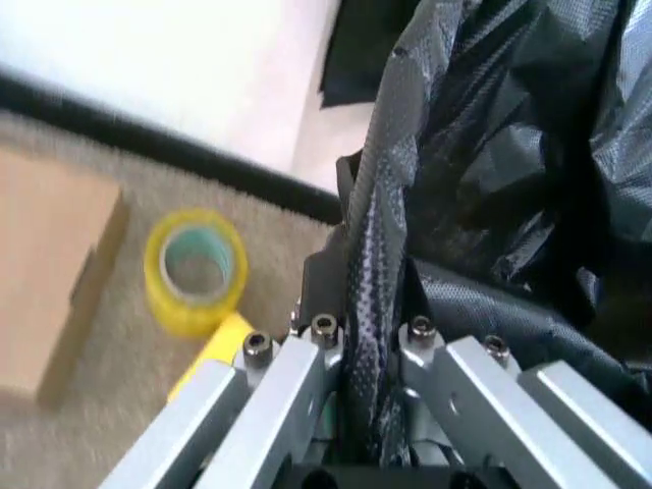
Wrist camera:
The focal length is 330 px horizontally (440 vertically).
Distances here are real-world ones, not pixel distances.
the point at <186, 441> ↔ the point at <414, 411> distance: 5.9 centimetres
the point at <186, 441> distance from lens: 6.4 centimetres
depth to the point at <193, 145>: 48.2 centimetres
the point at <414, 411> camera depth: 9.2 centimetres
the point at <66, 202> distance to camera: 36.7 centimetres
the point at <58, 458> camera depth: 30.7 centimetres
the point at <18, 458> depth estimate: 29.7 centimetres
